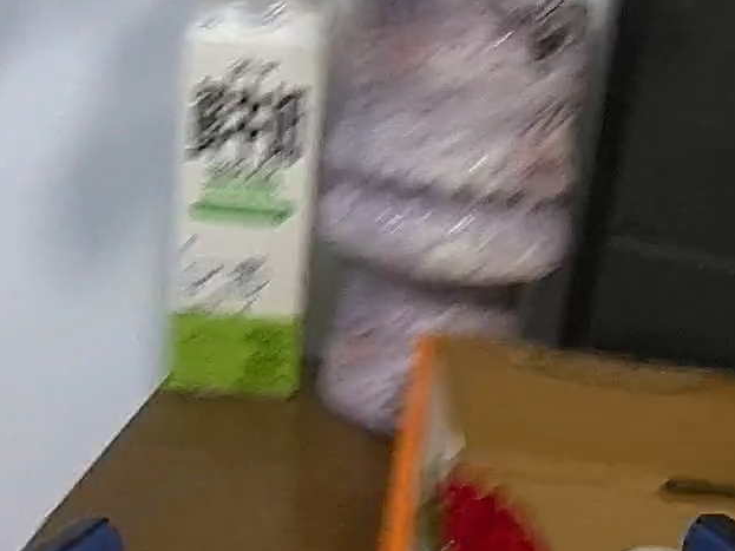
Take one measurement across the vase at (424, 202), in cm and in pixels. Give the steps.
Real size ~ 12.8 cm
Edges: (322, 193), (568, 215)
Size in the image = sqrt((568 - 322)**2 + (215 - 193)**2) = 247 px
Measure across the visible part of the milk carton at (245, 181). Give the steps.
Real size ~ 7.4 cm
Edges: (178, 176), (315, 188)
Size in the image = sqrt((315 - 178)**2 + (188 - 176)**2) = 138 px
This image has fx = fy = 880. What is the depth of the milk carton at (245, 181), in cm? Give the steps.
Depth = focal length * real size / size in the image = 880 * 7.4 / 138 = 47.2 cm
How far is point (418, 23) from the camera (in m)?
0.400
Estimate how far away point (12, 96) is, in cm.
56.8
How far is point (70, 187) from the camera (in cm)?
58.4
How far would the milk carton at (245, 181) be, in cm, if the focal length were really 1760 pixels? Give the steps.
Depth = focal length * real size / size in the image = 1760 * 7.4 / 138 = 94.4 cm
